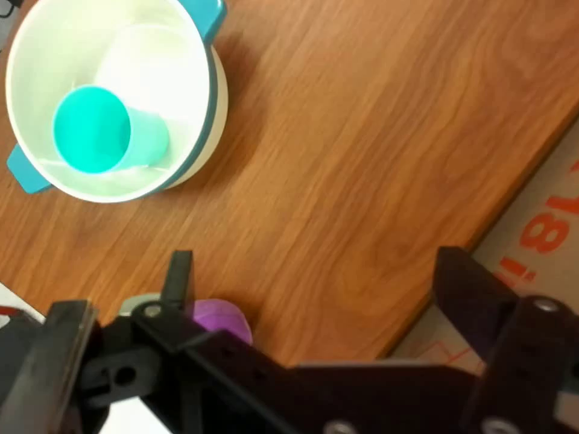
<question>narrower than 10 centimeters, the cup at [111, 136]? Answer yes or no.</question>
<answer>yes</answer>
<question>Guess the length of the cup at [111, 136].</question>
<answer>~6.3 centimeters</answer>
